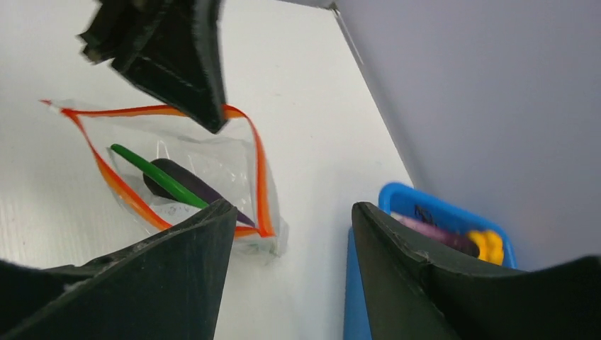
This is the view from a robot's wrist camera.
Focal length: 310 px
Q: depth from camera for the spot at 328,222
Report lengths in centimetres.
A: about 52.8 cm
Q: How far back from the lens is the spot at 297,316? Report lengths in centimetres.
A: about 43.9 cm
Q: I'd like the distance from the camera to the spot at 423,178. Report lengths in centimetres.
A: about 70.9 cm
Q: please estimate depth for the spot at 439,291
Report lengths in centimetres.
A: about 6.1 cm
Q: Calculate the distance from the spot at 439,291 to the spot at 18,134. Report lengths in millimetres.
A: about 477 mm
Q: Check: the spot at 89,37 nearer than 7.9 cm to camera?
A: no
